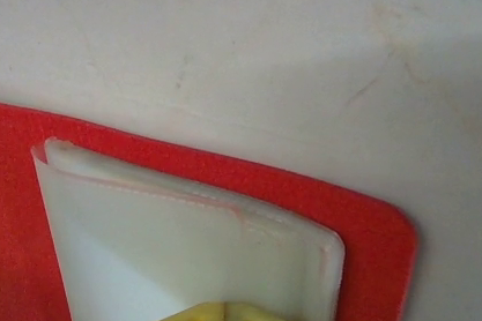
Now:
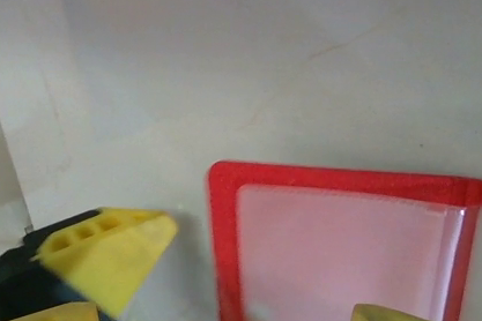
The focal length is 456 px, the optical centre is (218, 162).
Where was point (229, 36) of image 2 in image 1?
out of view
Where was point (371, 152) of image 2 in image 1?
out of view
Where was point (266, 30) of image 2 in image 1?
out of view
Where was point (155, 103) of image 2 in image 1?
out of view
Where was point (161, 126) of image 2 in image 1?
out of view
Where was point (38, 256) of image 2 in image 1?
out of view
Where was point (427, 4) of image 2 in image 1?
out of view
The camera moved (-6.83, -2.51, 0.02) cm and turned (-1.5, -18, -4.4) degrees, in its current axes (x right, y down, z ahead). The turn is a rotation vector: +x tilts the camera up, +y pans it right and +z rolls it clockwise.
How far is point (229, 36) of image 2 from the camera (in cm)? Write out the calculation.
Same point in image 1: out of view, so can't triangulate
Estimated depth ≈ 17.0 cm
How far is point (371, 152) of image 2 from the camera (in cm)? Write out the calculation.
Same point in image 1: out of view, so can't triangulate
Estimated depth ≈ 13.8 cm
